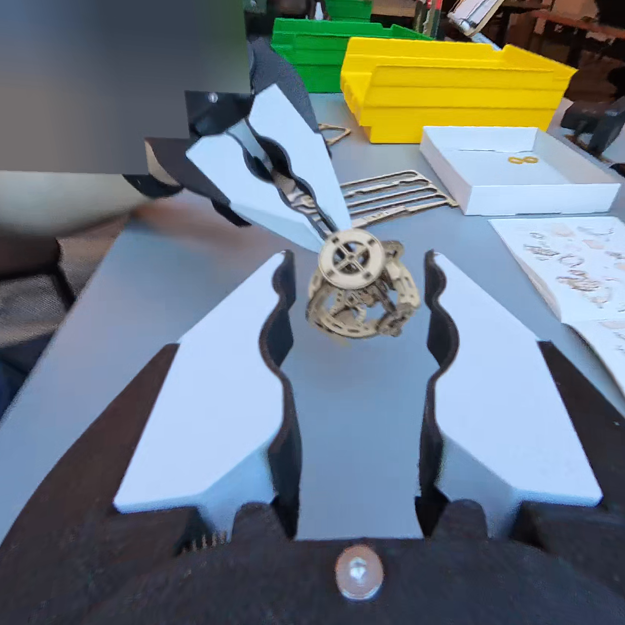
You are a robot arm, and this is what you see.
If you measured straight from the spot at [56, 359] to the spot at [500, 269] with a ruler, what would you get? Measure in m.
Estimated: 0.330 m.

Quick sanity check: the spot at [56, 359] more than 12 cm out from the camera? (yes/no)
yes

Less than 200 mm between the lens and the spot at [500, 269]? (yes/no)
no

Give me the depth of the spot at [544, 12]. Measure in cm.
I'd estimate 237.3 cm.

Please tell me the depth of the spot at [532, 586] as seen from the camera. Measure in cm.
The spot at [532, 586] sits about 4.8 cm away.

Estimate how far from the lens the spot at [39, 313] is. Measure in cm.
141.5 cm, roughly.

